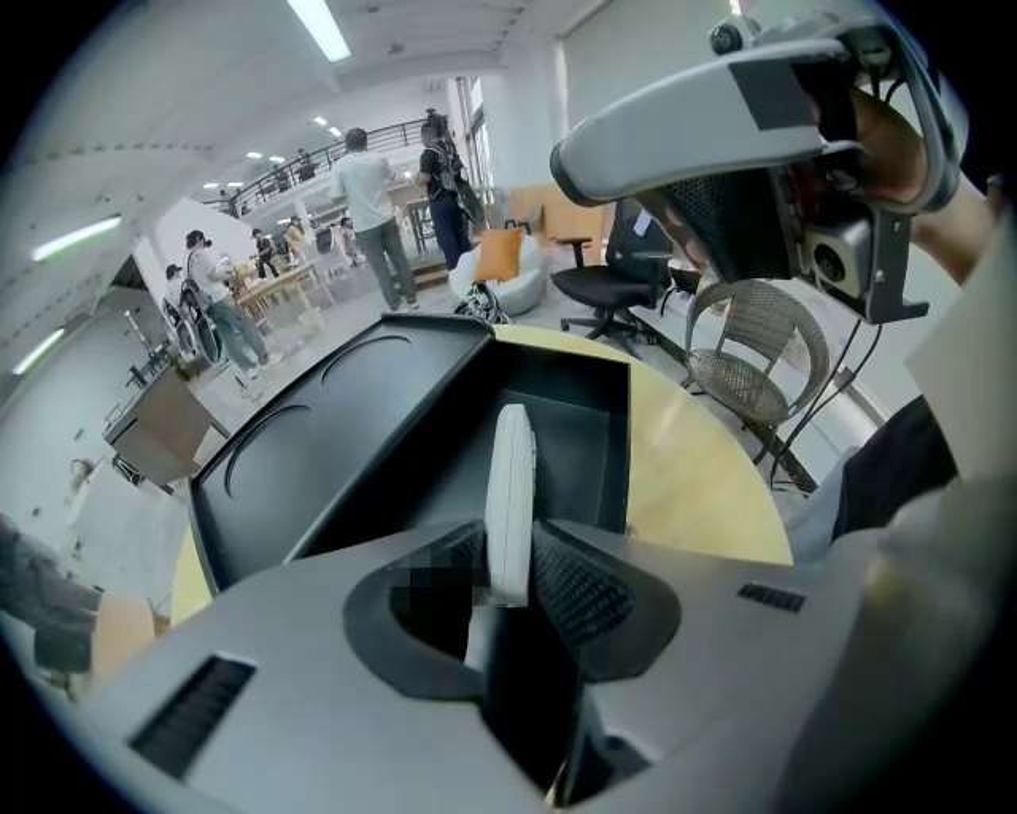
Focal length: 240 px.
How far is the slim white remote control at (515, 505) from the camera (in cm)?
10.3
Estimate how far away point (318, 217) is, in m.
2.651
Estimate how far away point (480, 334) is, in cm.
20.6
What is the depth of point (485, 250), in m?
2.018
